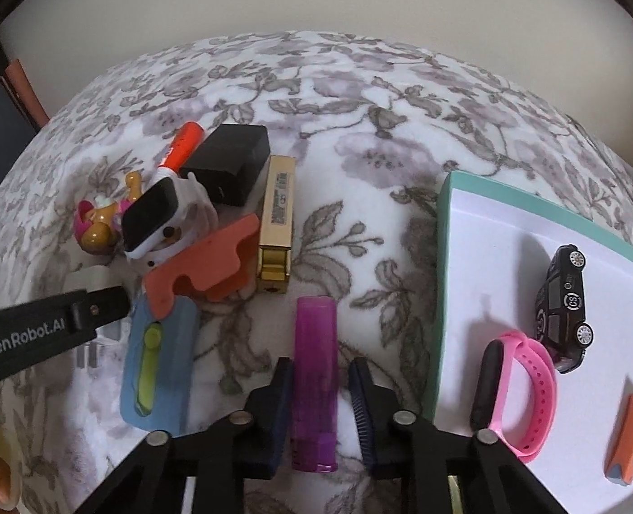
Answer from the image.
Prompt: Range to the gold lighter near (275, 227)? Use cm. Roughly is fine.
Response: 13 cm.

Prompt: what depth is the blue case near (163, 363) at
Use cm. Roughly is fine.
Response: 11 cm.

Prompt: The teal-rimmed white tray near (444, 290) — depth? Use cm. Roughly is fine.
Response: 10 cm.

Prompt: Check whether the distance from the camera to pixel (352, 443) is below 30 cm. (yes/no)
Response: Yes.

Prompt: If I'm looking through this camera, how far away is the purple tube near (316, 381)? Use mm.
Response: 108 mm.

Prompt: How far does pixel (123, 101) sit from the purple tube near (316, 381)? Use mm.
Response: 448 mm.

